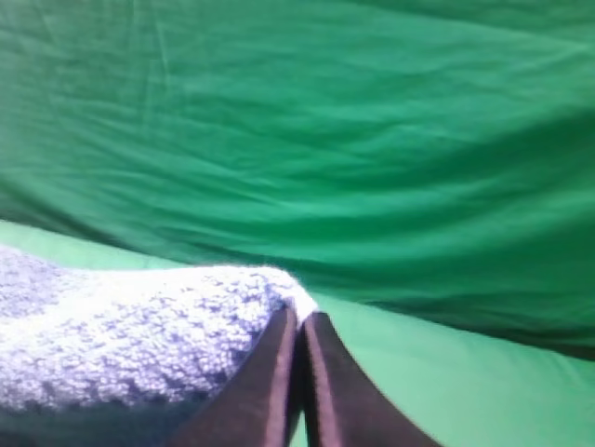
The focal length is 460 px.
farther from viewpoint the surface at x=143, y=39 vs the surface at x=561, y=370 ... The surface at x=561, y=370.
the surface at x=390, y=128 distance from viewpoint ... 35 centimeters.
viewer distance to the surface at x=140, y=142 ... 45 centimeters.
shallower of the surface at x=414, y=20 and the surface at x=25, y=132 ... The surface at x=414, y=20.
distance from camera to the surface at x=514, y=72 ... 29 centimeters.
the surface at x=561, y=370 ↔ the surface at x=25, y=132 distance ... 58 centimeters.
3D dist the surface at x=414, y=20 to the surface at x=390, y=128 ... 8 centimeters.
